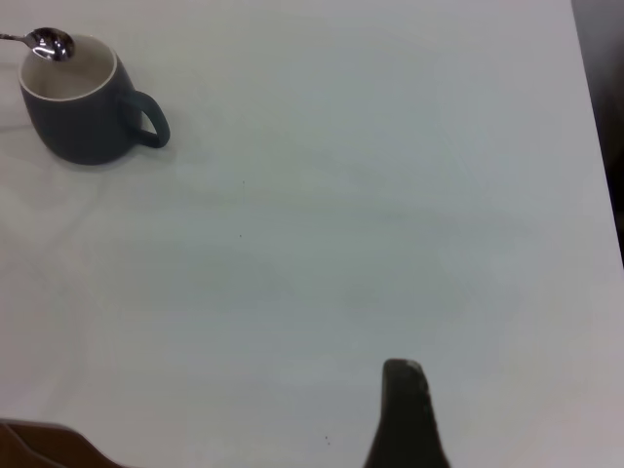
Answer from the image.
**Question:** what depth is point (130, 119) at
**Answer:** 528 mm.

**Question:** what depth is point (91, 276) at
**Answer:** 504 mm.

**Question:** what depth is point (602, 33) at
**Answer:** 891 mm.

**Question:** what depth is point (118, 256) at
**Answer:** 514 mm.

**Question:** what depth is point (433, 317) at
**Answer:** 496 mm.

